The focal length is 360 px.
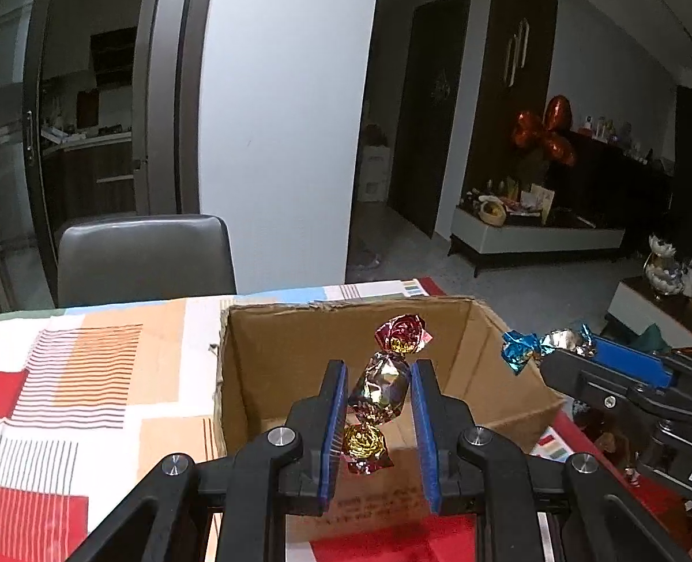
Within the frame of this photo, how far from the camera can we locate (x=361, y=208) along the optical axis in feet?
11.40

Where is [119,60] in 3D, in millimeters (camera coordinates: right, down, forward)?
(-2206, -2045, 2354)

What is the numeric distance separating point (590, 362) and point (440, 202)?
2768 millimetres

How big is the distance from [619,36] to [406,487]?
13.097 feet

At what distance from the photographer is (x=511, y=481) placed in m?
0.06

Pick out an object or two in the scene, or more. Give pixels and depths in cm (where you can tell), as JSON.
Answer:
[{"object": "red-and-gold foil candy", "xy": [380, 389], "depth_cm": 11.3}, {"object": "open cardboard box", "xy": [279, 350], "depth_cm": 30.8}, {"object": "colourful patchwork cloth", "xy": [37, 366]}, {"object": "low cabinet", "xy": [532, 234], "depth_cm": 229.4}]

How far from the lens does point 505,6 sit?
1.74 m

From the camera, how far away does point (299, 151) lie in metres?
1.24

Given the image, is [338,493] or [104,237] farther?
[104,237]

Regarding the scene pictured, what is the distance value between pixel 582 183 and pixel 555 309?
133.3 cm

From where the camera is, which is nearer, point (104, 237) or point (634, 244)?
point (104, 237)

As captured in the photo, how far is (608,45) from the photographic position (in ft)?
6.73

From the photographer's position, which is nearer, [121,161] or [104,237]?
[104,237]

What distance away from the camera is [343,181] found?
1356 millimetres

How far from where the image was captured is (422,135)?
288.2cm

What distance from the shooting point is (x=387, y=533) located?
25.5 cm

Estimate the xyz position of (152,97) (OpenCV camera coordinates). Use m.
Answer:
(-0.786, -0.720, 1.120)

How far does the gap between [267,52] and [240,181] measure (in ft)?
1.57
